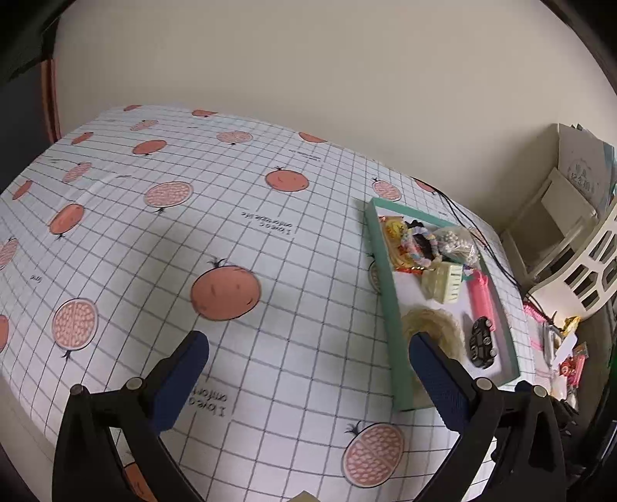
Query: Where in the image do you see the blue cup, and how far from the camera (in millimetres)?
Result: This image doesn't seem to have a blue cup in it.
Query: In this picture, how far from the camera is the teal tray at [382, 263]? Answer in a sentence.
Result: The camera is 278 millimetres from the teal tray at [382, 263].
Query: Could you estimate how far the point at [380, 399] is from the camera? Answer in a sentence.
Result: That's 195 millimetres.
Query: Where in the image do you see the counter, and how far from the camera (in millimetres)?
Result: [239, 232], 271 millimetres
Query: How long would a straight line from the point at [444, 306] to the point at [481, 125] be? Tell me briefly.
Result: 470 millimetres or so.
